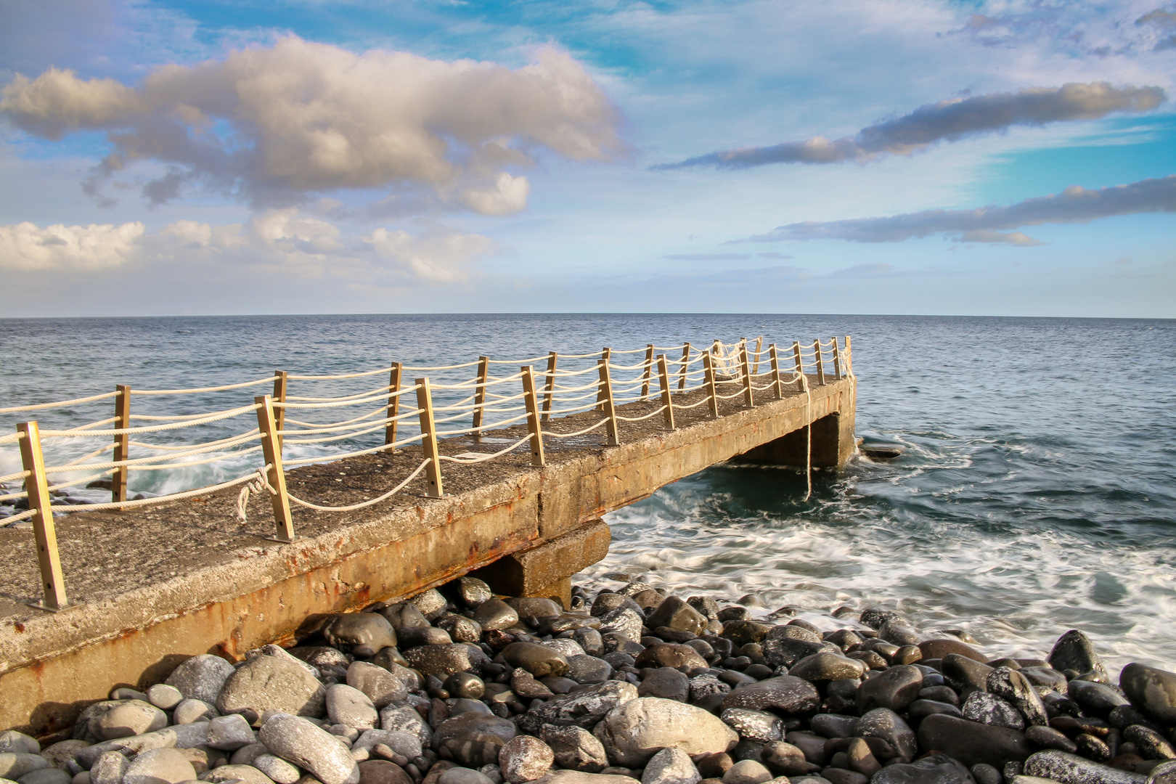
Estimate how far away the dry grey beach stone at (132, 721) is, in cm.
368.8
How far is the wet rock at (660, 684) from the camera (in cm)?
521.9
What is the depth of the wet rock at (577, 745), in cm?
412.9
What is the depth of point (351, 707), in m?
4.180
